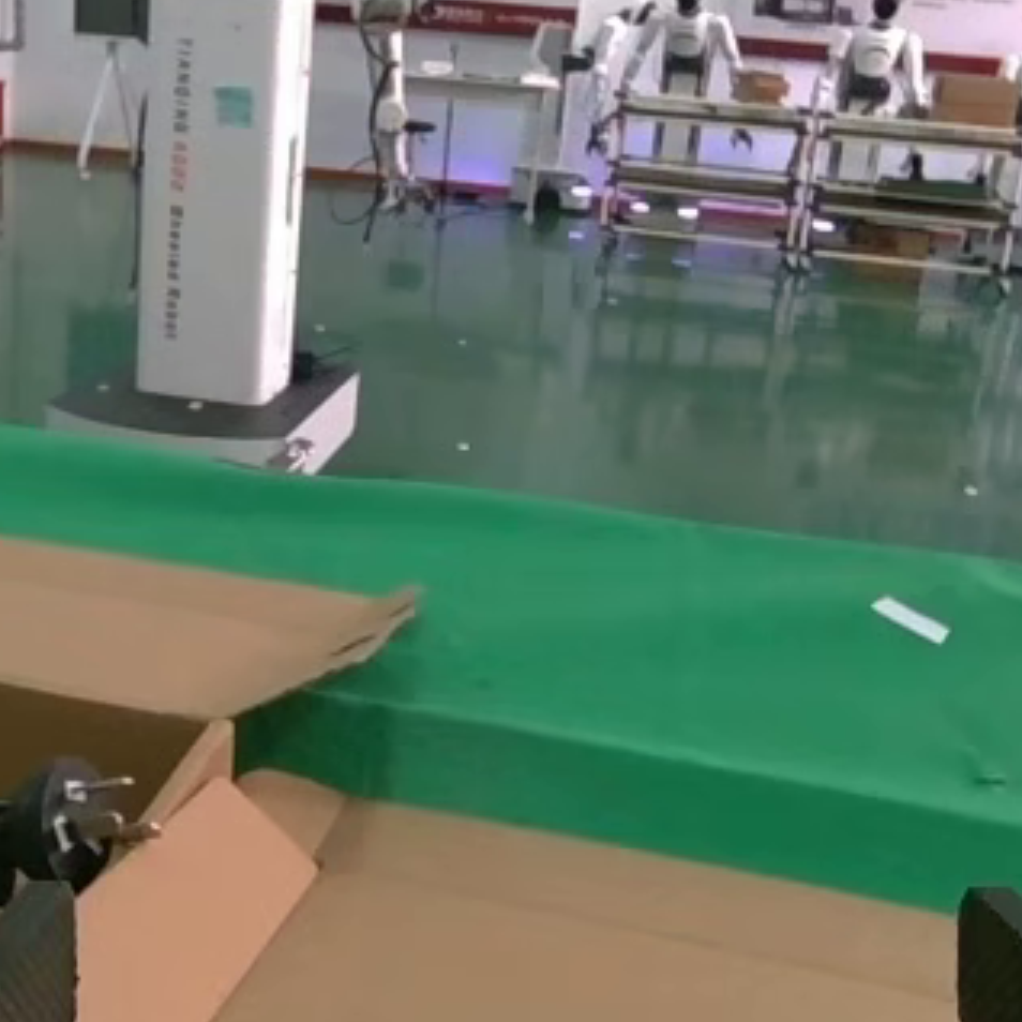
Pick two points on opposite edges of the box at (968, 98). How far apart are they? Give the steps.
Real size ~ 36.4 cm
Opposite edges: (935, 94), (1018, 106)
Apparent size = sqrt((1018 - 935)**2 + (106 - 94)**2) = 84 px
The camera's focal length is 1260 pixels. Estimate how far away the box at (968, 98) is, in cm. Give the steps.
Distance from the camera = focal length * real size / apparent size = 1260 * 36.4 / 84 = 546.0 cm
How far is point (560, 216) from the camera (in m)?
6.45
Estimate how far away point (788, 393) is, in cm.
404.3
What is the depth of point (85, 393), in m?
2.61
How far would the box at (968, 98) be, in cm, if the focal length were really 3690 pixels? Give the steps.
Distance from the camera = focal length * real size / apparent size = 3690 * 36.4 / 84 = 1599.0 cm
